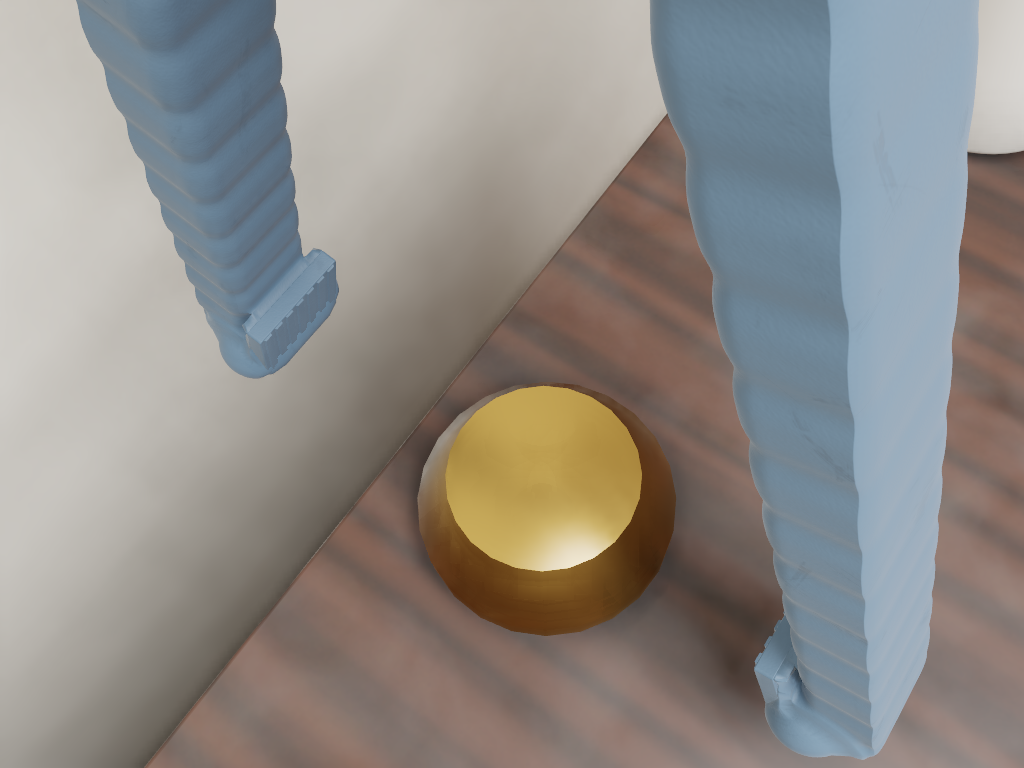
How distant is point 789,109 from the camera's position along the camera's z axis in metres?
0.082

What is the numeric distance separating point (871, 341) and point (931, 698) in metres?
0.231

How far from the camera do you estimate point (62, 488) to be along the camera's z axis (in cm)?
62.3

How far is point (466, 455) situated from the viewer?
0.302m

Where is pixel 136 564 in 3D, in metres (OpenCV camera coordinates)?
(-0.305, 0.146, 0.745)

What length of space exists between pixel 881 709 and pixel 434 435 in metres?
0.182

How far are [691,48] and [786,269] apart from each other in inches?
1.10

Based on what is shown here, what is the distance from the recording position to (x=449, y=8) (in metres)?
0.716

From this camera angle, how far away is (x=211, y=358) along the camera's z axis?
68.9 cm

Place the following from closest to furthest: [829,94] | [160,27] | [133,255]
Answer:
[829,94]
[160,27]
[133,255]

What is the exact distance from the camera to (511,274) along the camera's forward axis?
1.104 m

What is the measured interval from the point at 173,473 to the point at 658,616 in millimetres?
520

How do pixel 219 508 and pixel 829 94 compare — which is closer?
pixel 829 94

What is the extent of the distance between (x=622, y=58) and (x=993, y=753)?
0.910 meters

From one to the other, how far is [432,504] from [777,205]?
0.229m

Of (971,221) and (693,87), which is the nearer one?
(693,87)

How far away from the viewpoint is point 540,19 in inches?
33.31

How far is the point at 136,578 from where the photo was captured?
756mm

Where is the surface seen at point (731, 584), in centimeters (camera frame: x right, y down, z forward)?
(7.5, 6.8, 31.4)

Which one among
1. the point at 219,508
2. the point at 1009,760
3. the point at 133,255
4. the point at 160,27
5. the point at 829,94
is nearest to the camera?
the point at 829,94

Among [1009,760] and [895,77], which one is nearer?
[895,77]

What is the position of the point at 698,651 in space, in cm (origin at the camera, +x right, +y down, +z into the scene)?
(6.2, 8.9, 30.5)

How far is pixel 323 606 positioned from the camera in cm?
32.0
